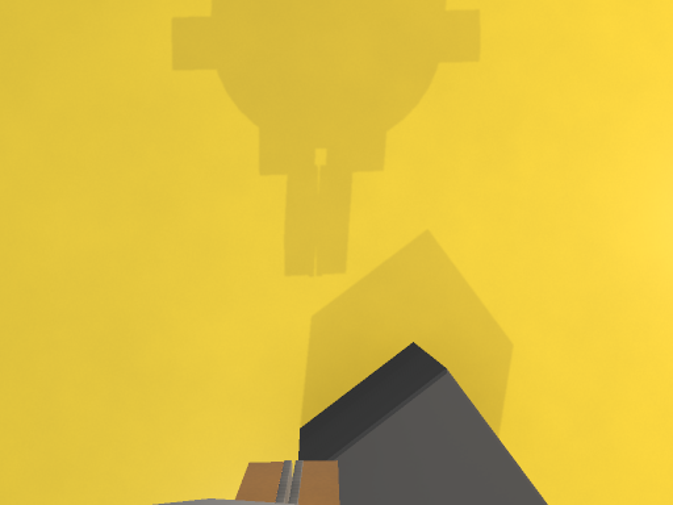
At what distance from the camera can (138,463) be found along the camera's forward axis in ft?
0.705

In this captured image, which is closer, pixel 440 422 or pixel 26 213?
pixel 440 422

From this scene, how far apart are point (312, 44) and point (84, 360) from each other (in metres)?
0.150

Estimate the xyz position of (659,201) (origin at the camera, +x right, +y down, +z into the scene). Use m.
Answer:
(0.130, -0.020, 0.226)

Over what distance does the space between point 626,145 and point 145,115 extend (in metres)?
0.190

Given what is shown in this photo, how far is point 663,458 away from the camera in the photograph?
22.5 centimetres

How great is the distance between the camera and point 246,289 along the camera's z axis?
218mm

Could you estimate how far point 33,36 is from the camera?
21.5 centimetres

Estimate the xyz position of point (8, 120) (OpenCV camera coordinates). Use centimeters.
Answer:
(-12.5, -5.0, 21.4)

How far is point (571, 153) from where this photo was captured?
224 mm

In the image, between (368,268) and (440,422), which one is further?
(368,268)

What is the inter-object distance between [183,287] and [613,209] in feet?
0.566

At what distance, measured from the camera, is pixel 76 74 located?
0.215 m

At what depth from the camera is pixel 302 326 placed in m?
0.218

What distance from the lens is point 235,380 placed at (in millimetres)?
217

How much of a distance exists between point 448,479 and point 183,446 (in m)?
0.105
